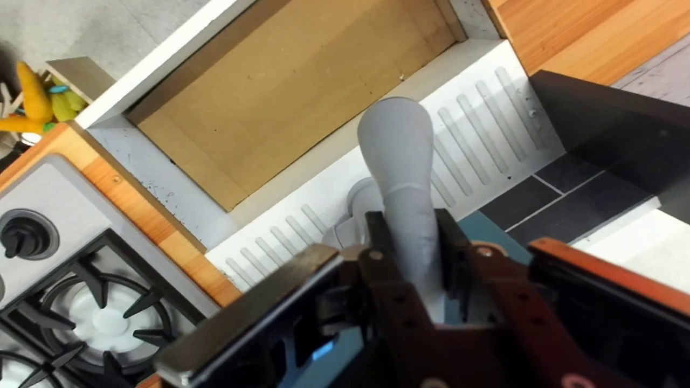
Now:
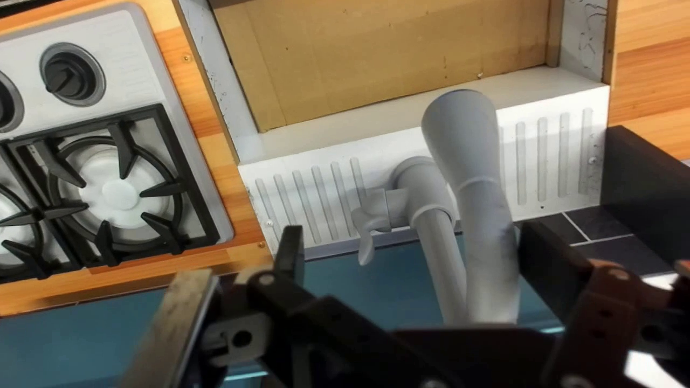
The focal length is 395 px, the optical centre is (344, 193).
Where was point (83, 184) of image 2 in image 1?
[73, 326]
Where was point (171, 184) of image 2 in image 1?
[146, 296]
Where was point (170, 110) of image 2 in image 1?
[120, 231]
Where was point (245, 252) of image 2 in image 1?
hidden
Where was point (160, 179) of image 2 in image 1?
[137, 294]
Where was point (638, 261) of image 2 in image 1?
[616, 197]
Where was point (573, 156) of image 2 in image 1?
[511, 117]
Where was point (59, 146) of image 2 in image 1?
[41, 300]
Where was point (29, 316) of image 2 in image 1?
out of view
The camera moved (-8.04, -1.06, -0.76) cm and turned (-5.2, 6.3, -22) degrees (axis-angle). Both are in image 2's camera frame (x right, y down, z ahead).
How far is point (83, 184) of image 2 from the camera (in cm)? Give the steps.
Match in image 1: (73, 326)
Lens distortion: small
Without the rotation = (73, 326) rotated by (5.2, -6.3, 22) degrees = (-18, 171)
Disparity in x = -18 - 83 = -101 px
Pixels from centre = -18 - 344 = -362 px
Depth = (focal length * move right - pixels from centre * move ahead) / disparity = (395 * (-8.04) - (-362) * (-0.76)) / (-101) = (-3175.8 - 275.12) / (-101) = -3450.92 / (-101) = 34.2 cm
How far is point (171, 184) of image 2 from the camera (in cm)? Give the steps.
Match in image 1: (146, 296)
Lens distortion: small
Without the rotation = (146, 296) rotated by (5.2, -6.3, 22) degrees = (72, 171)
Disparity in x = 72 - 171 = -99 px
Pixels from centre = 72 - 344 = -272 px
Depth = (focal length * move right - pixels from centre * move ahead) / disparity = (395 * (-8.04) - (-272) * (-0.76)) / (-99) = (-3175.8 - 206.72) / (-99) = -3382.52 / (-99) = 34.2 cm
